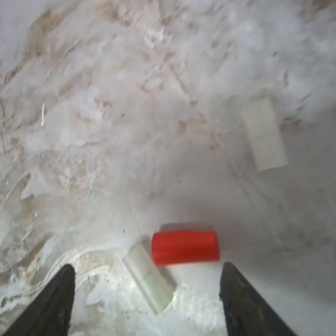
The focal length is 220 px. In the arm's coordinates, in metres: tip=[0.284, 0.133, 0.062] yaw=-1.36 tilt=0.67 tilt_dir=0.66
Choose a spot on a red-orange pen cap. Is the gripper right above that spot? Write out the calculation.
Red-orange pen cap: pixel (185, 247)
Going straight down, the gripper lands at: (169, 251)
Error right in the image ≈ 0.010 m
Error up in the image ≈ 0.003 m
Image right, in the arm's axes = (cos(yaw), sin(yaw)) = (cos(-1.36), sin(-1.36)) = (0.209, -0.978)
Image up, in the arm's axes = (-sin(yaw), cos(yaw)) = (0.978, 0.209)
Move = error right × image right + error up × image up = 0.010 × (0.209, -0.978) + 0.003 × (0.978, 0.209) = (0.005, -0.009) m
Goal = tip + move = (0.284, 0.133) + (0.005, -0.009) = (0.289, 0.124) m
Length of the move = √(0.005² + (-0.009)²) = 0.010 m
Lined up (within 0.02 m)? 0.010 < 0.02, so yes
